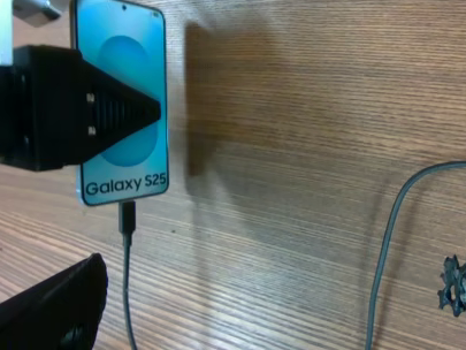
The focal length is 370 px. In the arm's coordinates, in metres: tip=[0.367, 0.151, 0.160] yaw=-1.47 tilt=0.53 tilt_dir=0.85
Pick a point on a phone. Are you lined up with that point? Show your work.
Phone: pixel (117, 27)
Spot straight below the gripper: (380, 182)
Gap right in the image ≈ -0.170 m
Gap up in the image ≈ 0.105 m
Image right, in the arm's axes = (cos(yaw), sin(yaw)) = (cos(-1.47), sin(-1.47)) = (0.101, -0.995)
Image up, in the arm's axes = (-sin(yaw), cos(yaw)) = (0.995, 0.101)
Move = gap right * image right + gap up * image up = -0.170 * (0.101, -0.995) + 0.105 * (0.995, 0.101) = (0.087, 0.180) m
Goal = tip + move = (0.367, 0.151) + (0.087, 0.180) = (0.454, 0.331) m
Length of the move = sqrt(0.087^2 + 0.180^2) = 0.200 m
Lined up (within 0.02 m)? 0.200 >= 0.02, so no
